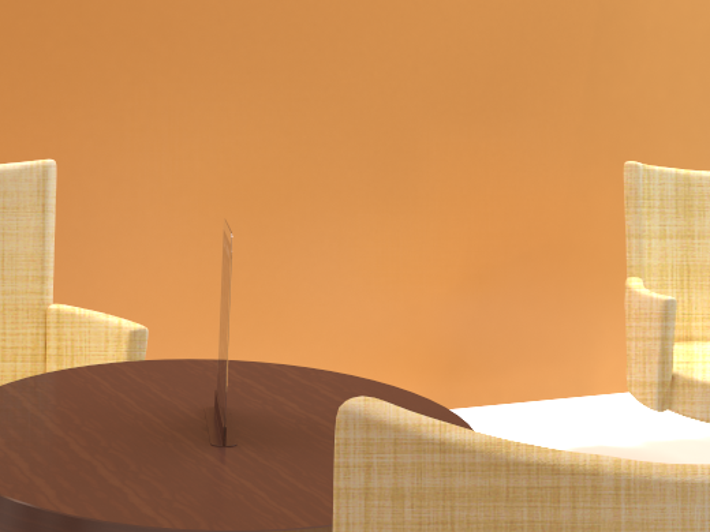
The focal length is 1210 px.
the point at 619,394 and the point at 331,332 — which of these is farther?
the point at 619,394

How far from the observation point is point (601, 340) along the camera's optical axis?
4499 mm

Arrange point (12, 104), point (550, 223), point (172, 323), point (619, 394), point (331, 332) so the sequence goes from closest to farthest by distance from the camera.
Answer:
point (12, 104)
point (172, 323)
point (331, 332)
point (550, 223)
point (619, 394)

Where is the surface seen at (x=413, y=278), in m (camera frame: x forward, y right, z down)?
(4.07, 0.19, 0.04)

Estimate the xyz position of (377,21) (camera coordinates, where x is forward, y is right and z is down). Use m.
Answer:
(3.84, 0.07, -0.78)

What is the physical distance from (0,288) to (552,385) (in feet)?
7.39

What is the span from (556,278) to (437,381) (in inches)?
22.7

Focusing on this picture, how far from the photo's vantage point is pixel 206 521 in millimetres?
1607

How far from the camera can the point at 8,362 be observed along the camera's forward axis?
9.33 ft

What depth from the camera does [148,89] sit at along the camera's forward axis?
3.52 m

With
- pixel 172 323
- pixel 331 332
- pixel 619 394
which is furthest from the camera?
pixel 619 394

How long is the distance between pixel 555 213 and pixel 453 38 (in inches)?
29.4

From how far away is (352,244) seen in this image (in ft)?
12.9

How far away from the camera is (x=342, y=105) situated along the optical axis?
151 inches

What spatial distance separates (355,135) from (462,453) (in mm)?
2978

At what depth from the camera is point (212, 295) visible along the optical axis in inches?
147

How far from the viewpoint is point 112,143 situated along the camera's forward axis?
138 inches

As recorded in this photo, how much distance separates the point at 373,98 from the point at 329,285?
620 millimetres

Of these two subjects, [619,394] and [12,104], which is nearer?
[12,104]

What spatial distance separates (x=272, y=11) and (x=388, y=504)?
286 cm

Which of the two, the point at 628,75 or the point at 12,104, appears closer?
the point at 12,104

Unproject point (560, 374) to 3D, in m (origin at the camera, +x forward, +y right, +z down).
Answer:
(4.44, 0.73, 0.39)

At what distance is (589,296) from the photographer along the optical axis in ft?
14.6
